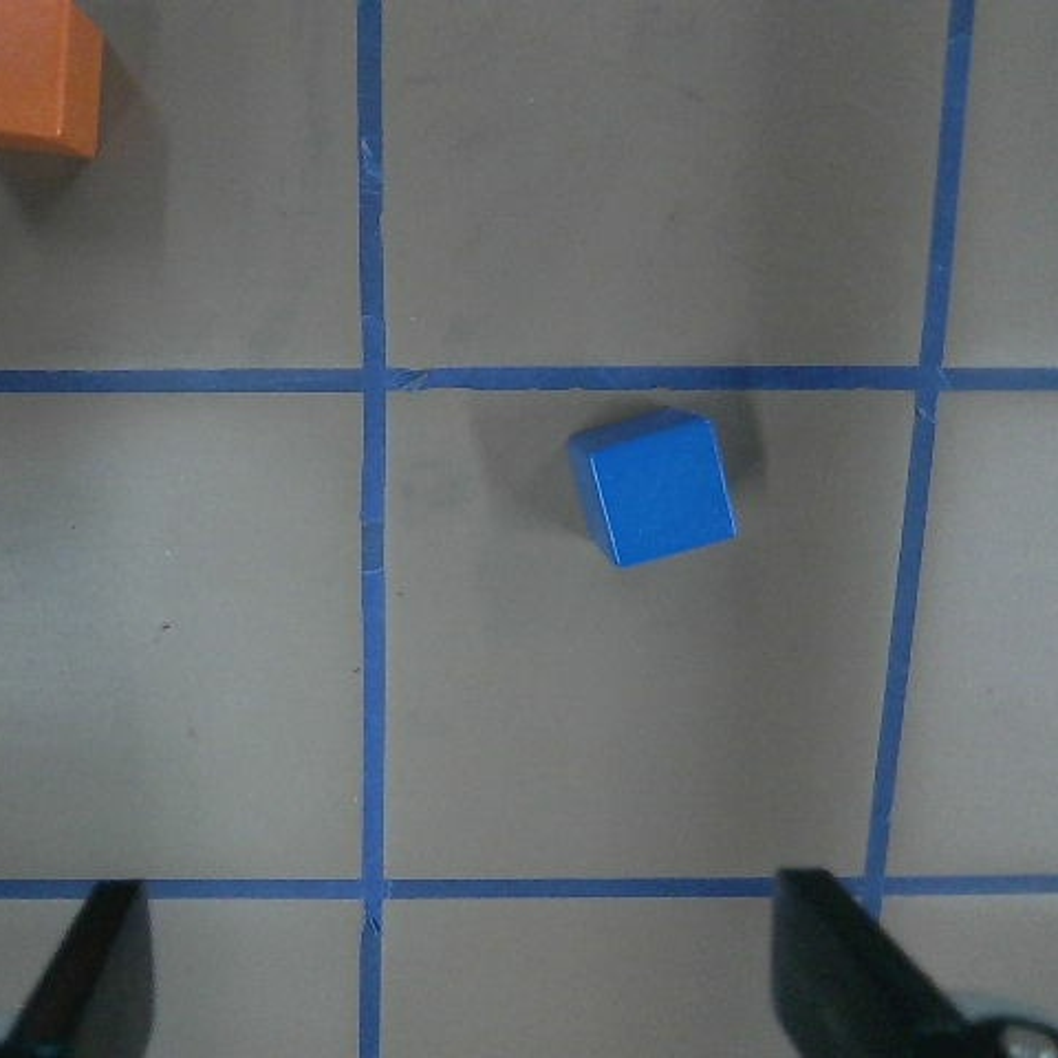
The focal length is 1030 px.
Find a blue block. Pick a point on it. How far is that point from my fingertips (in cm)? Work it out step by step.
Where the fingertips would meet: pixel (454, 898), depth ≈ 16.0 cm
Blue block: pixel (651, 479), depth ≈ 39.5 cm
Ahead = object depth − fingertip depth = 39.5 − 16.0 = 23.5 cm
Right of the fingertips ≈ 9.3 cm
Down from the fingertips ≈ -7.7 cm
Total distance = √(ahead² + right² + down²) = √(23.5² + 9.3² + (-7.7)²) = 26.4 cm
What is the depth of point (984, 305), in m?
0.43
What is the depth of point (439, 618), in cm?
45.7
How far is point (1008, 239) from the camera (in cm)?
42.4
